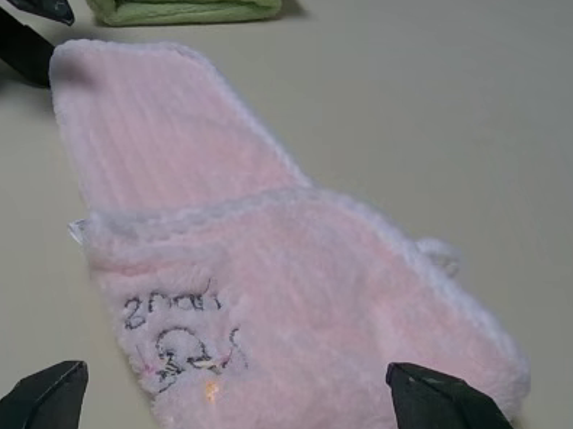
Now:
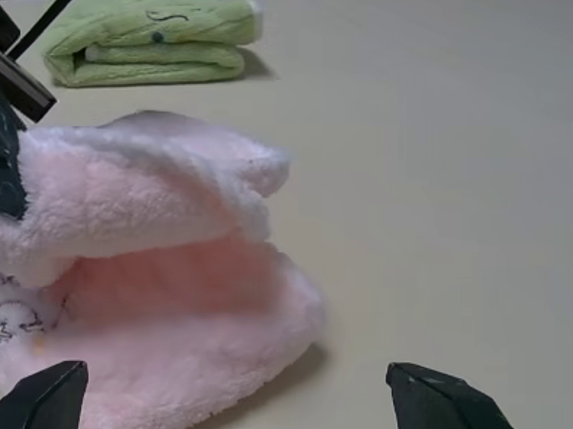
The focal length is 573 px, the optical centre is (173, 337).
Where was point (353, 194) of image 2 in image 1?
[383, 129]
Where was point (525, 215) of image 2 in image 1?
[551, 151]
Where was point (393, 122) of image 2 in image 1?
[427, 62]
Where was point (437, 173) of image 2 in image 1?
[467, 111]
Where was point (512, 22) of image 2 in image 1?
out of view
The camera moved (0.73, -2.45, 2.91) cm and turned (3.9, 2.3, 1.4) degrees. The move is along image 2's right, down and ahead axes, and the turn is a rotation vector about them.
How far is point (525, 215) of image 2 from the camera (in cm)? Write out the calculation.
Match in image 1: (551, 151)
Lens distortion: too large to triangulate
Depth by eye ≈ 35.2 cm
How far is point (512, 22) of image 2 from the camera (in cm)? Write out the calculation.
Match in image 1: out of view, so can't triangulate
Depth by eye ≈ 68.5 cm
